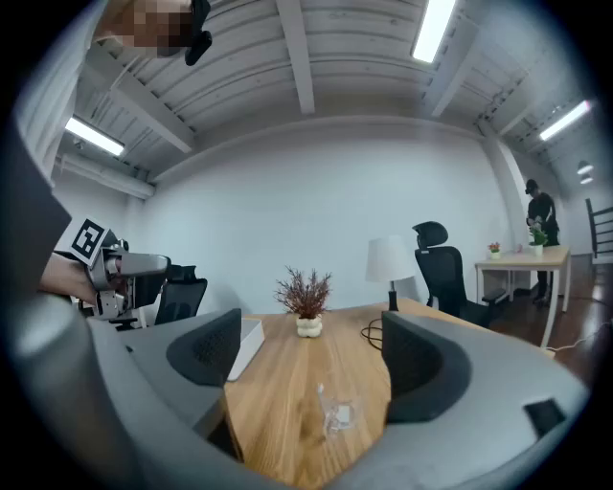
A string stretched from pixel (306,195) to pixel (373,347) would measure 128 cm.
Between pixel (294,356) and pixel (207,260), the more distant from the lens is pixel (207,260).
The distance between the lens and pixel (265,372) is 31 cm.
